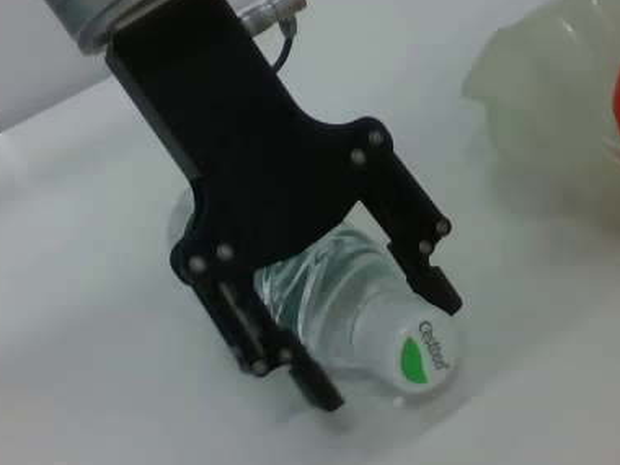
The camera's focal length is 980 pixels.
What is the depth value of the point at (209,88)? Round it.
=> 0.32 metres
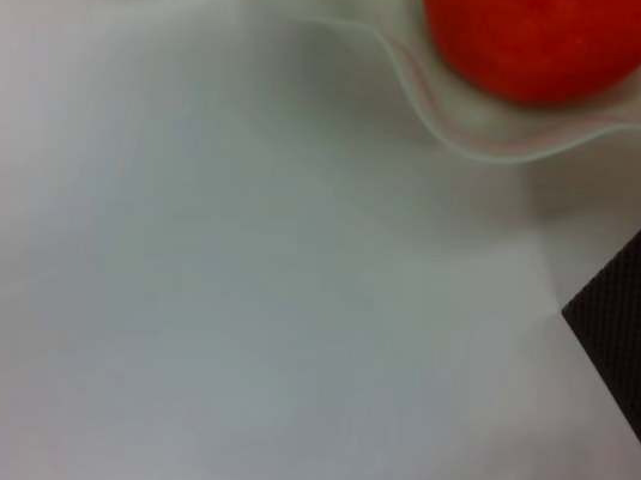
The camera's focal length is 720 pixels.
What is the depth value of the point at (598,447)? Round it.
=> 0.21 metres
